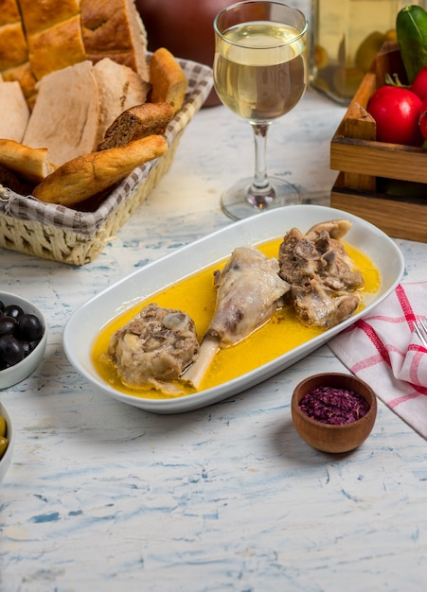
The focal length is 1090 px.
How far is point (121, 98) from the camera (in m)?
0.962
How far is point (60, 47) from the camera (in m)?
1.001
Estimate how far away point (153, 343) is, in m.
0.774
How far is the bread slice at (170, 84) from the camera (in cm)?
96.4
